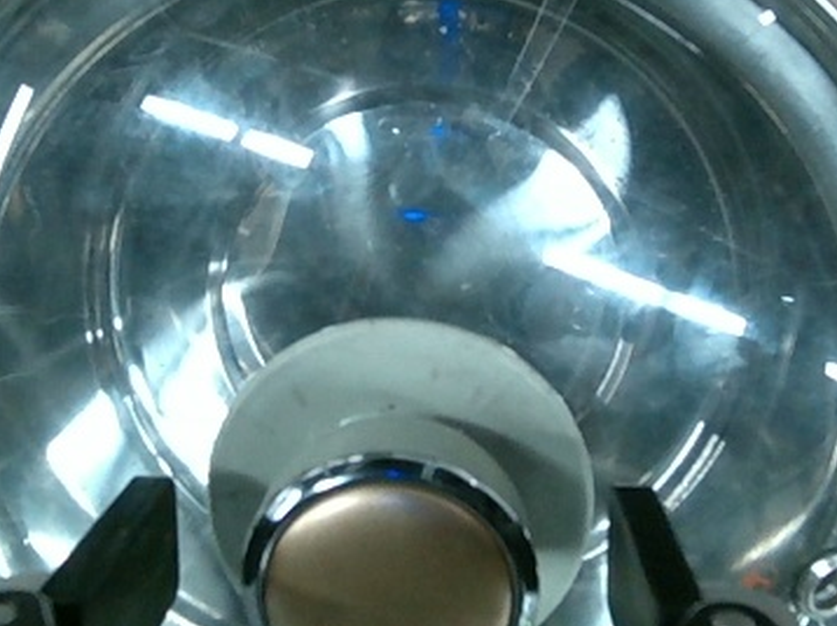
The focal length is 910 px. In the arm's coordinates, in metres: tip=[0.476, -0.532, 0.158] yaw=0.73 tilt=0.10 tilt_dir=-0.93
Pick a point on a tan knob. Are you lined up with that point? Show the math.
Tan knob: pixel (391, 575)
Going straight down, the gripper lands at: (392, 546)
Gap right in the picture ≈ 0.003 m
Gap up in the picture ≈ 0.016 m (as if seen from straight overhead; perspective puts the point's pixel below the landing spot)
Picture right, in the arm's axes = (cos(yaw), sin(yaw)) = (cos(0.73), sin(0.73)) = (0.745, 0.667)
Picture up, in the arm's axes = (-sin(yaw), cos(yaw)) = (-0.667, 0.745)
Move = gap right · picture right + gap up · picture up = 0.003 · (0.745, 0.667) + 0.016 · (-0.667, 0.745) = (-0.008, 0.014) m
Target = tip + move = (0.476, -0.532) + (-0.008, 0.014) = (0.468, -0.518) m
Distance to move = √((-0.008)² + 0.014²) = 0.016 m
Lined up (within 0.02 m)? 0.016 < 0.02, so yes
